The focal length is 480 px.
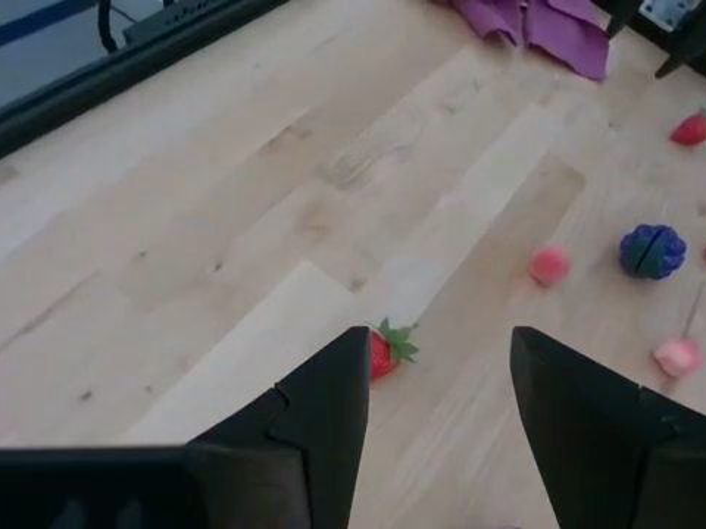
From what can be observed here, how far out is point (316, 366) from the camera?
8.4cm

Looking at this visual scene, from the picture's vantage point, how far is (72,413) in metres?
0.29

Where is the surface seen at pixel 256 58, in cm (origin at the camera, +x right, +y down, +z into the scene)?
(-8.7, -18.9, 44.6)

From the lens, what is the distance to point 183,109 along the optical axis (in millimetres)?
406

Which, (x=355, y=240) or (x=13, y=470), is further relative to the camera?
(x=355, y=240)

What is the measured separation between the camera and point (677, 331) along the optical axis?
38.0 centimetres

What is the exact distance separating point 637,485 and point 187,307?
1.022 feet

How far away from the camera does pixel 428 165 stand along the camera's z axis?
0.42 metres

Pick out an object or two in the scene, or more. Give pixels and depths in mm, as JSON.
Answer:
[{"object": "small strawberry", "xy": [390, 350], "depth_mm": 306}]

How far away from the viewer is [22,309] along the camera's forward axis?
31.6cm

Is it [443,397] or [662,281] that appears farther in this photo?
[662,281]

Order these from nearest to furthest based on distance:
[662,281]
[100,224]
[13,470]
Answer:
[13,470] < [100,224] < [662,281]

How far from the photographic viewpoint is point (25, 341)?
308mm

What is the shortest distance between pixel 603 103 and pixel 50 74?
1.53 metres

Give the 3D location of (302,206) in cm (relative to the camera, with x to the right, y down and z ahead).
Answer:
(-3.9, -4.6, 38.1)

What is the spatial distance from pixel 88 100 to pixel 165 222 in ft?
0.40

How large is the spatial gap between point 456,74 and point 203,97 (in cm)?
24.8

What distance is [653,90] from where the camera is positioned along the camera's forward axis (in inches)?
20.83
